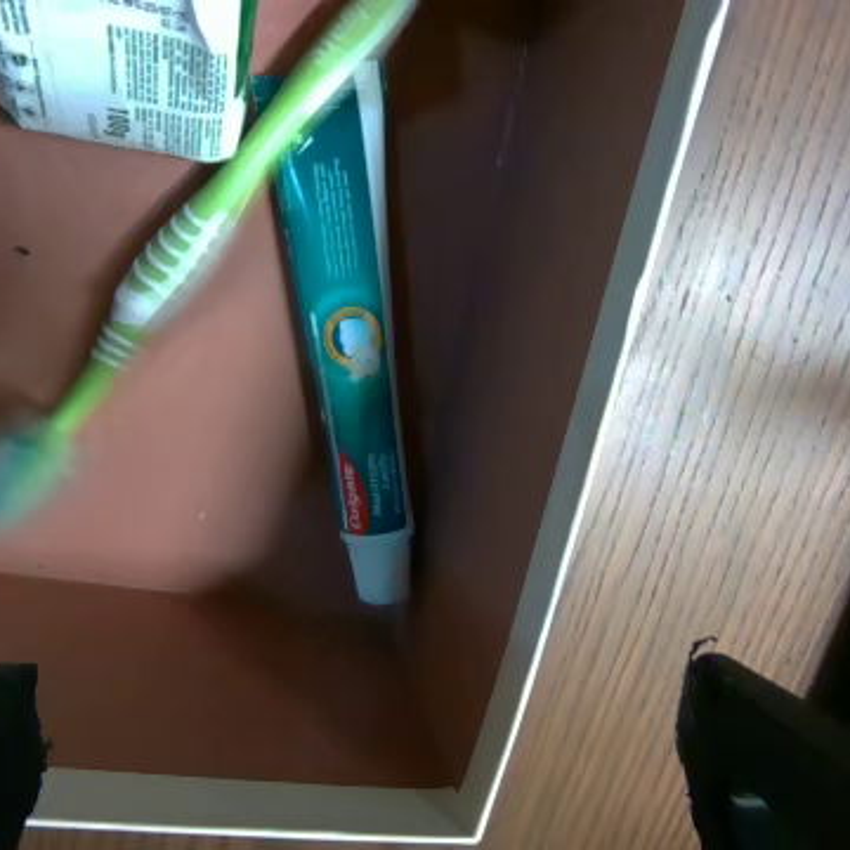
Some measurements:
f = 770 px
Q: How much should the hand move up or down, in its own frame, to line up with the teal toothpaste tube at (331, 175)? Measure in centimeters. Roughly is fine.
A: up 4 centimeters
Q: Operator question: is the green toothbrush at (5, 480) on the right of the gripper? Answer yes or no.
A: no
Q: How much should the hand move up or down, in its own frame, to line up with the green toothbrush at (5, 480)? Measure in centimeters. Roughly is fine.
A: down 3 centimeters
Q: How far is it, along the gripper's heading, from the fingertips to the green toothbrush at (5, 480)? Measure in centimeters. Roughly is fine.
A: 11 centimeters
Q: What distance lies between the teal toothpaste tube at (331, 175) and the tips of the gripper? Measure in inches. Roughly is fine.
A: 6 inches
